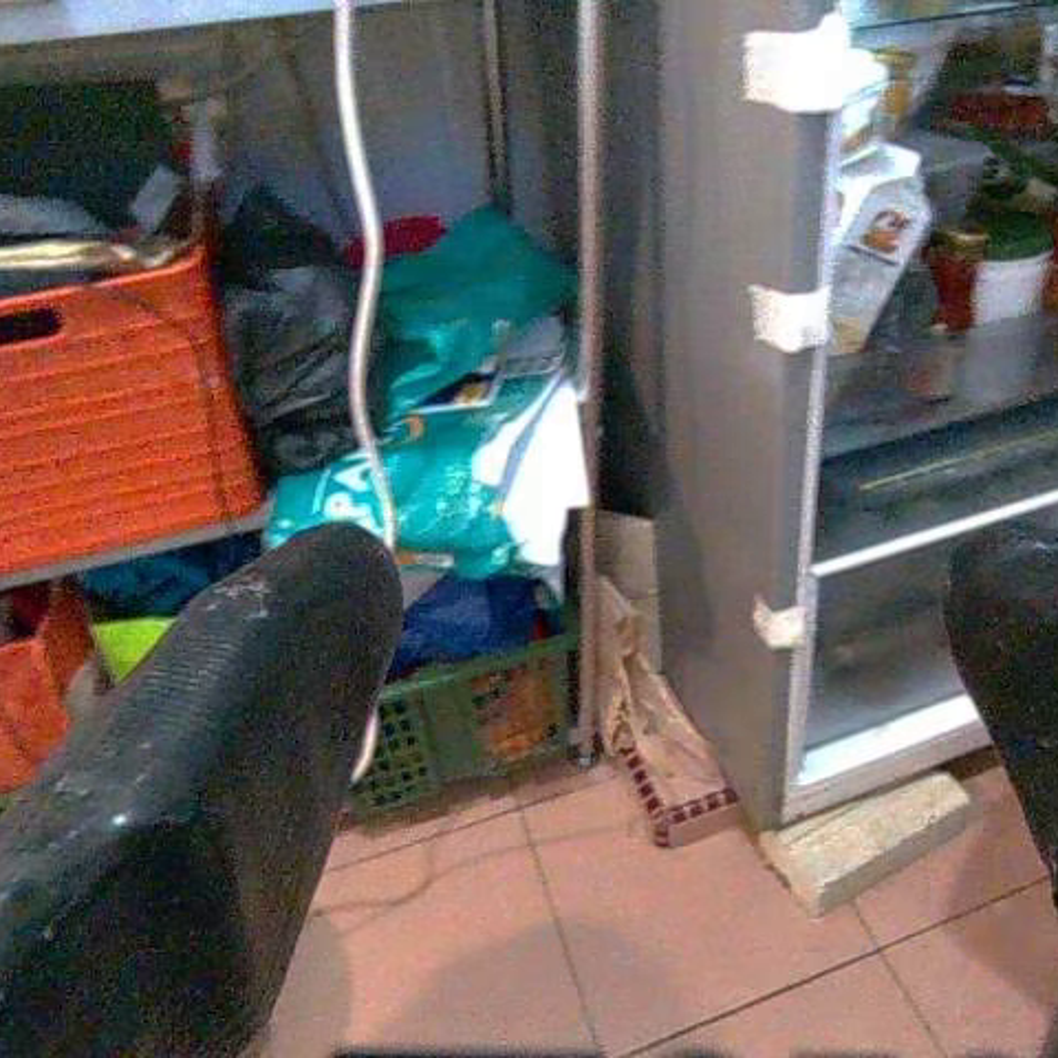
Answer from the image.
[request] Determine whether the pale block is narrower than 0.2 m.
[reply] Yes.
[request] Need to know how long the pale block is before moving on. Report lengths in meters.
[reply] 0.214 m.
[request] I'm wondering how far the white-lidded jar is from the printed carton. Report lengths in meters.
[reply] 0.157 m.
[request] Depth-wise, which is further back, the pale block or the printed carton?
[reply] The pale block.
